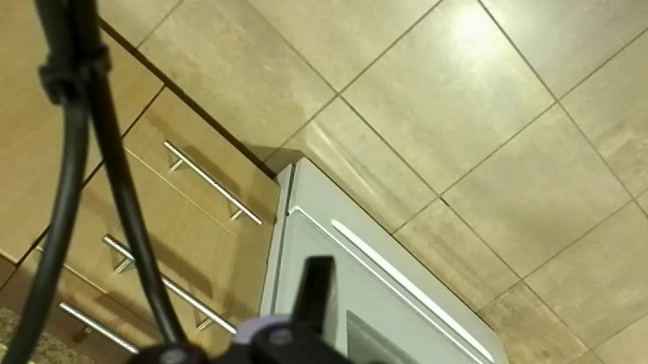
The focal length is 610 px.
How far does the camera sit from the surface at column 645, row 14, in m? 1.28 m.
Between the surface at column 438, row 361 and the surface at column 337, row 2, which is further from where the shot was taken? The surface at column 337, row 2.
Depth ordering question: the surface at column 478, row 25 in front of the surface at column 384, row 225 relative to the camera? Yes.
